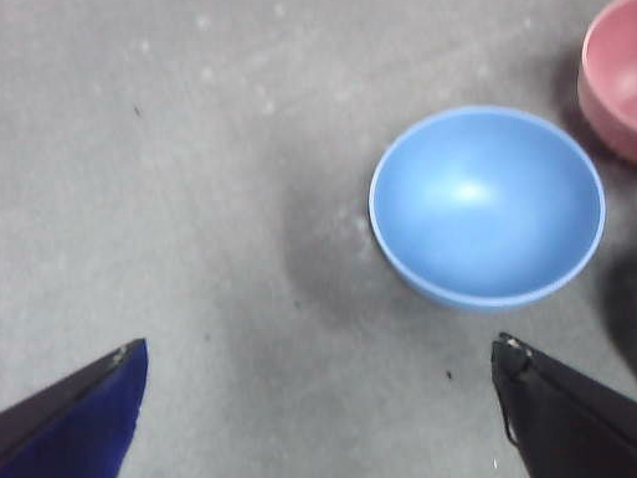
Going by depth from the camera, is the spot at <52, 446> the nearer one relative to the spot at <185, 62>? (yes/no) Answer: Yes
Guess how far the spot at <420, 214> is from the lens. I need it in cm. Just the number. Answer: 43.9
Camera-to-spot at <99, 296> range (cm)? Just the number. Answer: 46.9
